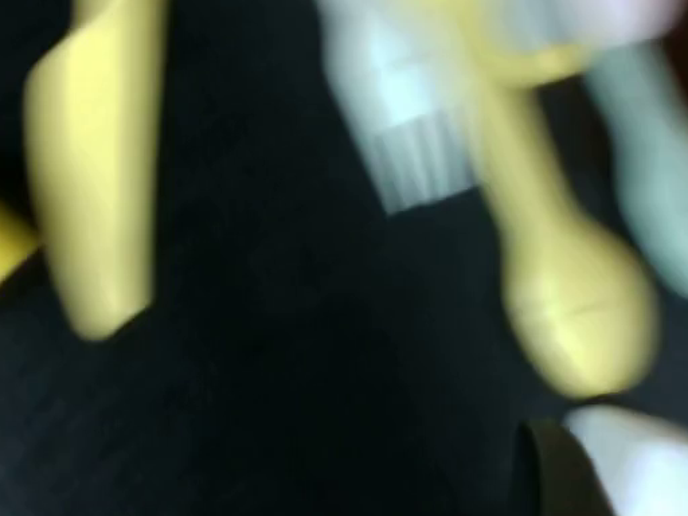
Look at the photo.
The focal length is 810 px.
### From this vantage point, how far off is point column 452, row 280? I need it in metres.
0.233 m

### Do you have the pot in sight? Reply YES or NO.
NO

### What is the distance between the camera and the yellow spoon? I need it in metres.
0.239 m

### distance from camera to point column 217, row 272? I need it in metres.
0.217 m

